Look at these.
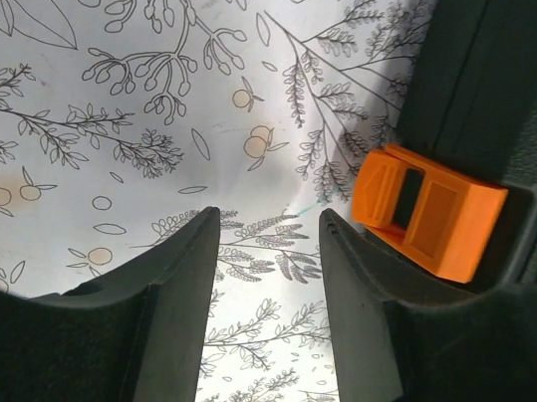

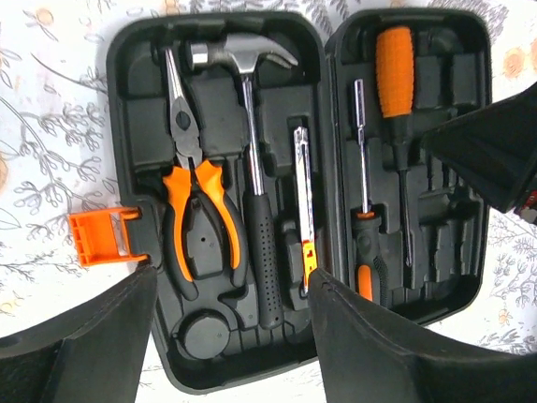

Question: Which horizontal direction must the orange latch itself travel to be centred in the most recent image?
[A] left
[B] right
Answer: B

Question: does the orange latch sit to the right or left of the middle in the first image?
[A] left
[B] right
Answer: B

